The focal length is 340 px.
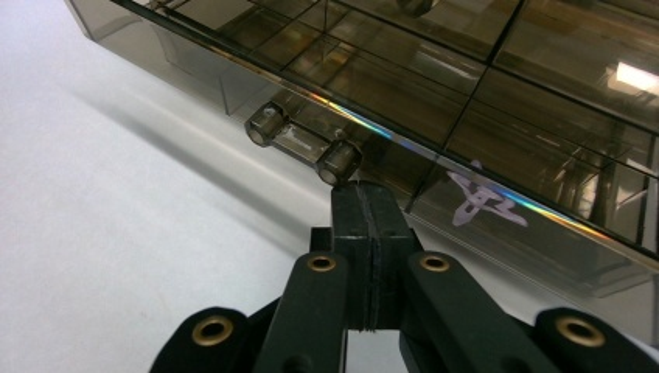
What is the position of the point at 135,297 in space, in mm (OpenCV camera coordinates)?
(-70, 41, 123)

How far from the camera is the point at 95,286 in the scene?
12.4 centimetres

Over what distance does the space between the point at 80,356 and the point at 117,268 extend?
0.100 feet

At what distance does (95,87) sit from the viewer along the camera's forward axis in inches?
7.02

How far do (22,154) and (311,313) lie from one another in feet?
0.560

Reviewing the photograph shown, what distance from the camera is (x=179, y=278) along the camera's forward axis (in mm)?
128

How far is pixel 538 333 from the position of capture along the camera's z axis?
0.055 metres

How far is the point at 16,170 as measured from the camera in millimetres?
148

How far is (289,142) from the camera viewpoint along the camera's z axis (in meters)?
0.106

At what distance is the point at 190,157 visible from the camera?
0.520 ft

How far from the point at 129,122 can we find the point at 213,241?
0.268 feet

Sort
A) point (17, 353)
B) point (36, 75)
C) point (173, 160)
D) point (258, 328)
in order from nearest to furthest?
point (258, 328)
point (17, 353)
point (173, 160)
point (36, 75)

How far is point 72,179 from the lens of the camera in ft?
0.484

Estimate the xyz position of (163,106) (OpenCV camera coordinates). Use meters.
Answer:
(-0.086, -0.041, 0.175)

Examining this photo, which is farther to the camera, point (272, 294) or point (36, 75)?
point (36, 75)

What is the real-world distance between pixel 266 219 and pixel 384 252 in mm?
80

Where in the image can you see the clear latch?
(303, 143)

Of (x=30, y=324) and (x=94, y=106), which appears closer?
(x=30, y=324)
